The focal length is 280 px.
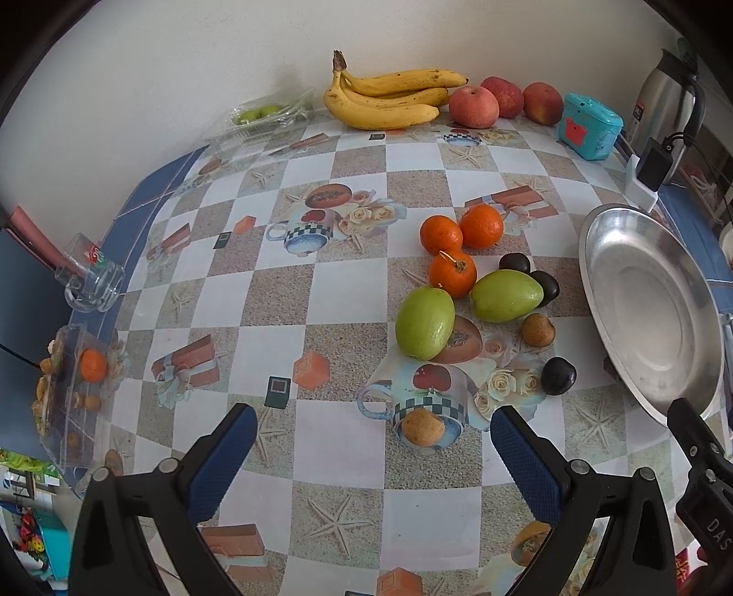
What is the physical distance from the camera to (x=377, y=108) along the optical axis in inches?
12.28

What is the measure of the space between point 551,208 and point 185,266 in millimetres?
421

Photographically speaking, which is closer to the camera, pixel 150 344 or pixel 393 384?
pixel 393 384

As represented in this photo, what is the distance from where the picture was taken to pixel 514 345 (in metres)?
0.191

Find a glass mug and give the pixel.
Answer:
(90,275)

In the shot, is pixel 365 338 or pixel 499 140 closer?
pixel 365 338

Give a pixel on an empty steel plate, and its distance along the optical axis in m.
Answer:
[609,257], 0.203 m

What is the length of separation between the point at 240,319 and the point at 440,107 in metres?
0.430

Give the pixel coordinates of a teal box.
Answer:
[591,126]

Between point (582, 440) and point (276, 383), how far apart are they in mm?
239

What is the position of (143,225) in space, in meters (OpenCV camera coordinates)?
(-0.408, -0.175, 0.360)

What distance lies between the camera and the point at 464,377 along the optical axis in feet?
0.615

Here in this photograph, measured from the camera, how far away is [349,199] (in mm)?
277

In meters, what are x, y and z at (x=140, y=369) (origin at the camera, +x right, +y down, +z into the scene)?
(-0.259, 0.052, 0.235)

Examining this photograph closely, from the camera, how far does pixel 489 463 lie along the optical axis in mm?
160

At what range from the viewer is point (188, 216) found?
0.320m

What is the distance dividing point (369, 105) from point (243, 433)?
43.2 centimetres

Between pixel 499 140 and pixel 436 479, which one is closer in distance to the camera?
pixel 436 479

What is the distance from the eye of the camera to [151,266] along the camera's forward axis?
0.986 ft

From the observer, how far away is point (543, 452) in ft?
0.234
